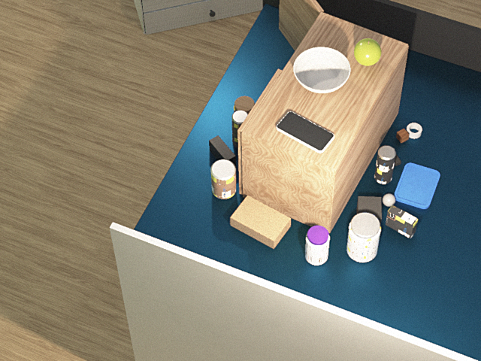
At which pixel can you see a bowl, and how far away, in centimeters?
(322, 69), 344.9 centimeters

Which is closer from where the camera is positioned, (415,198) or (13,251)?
(415,198)

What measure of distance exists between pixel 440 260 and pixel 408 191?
25.4 cm

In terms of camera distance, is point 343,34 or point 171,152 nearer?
point 343,34

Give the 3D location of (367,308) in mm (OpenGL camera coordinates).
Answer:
(361, -365, -3371)

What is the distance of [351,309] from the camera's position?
3370 millimetres

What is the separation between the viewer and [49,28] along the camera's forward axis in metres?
5.24

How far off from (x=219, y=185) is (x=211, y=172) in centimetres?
4.7

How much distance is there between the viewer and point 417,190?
3.60 meters

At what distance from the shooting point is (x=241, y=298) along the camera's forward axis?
336.1 centimetres

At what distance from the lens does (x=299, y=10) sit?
12.252ft

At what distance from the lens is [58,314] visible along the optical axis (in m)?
4.42

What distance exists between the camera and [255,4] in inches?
205.91

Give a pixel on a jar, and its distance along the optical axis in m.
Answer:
[363,237], 3.345 m

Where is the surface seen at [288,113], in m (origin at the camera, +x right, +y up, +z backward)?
(0.137, 0.188, -3.353)

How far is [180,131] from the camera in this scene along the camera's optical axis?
4903 mm

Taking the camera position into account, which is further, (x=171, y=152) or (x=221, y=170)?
(x=171, y=152)

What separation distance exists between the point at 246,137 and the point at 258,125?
51mm

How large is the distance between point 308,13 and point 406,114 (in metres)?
0.45
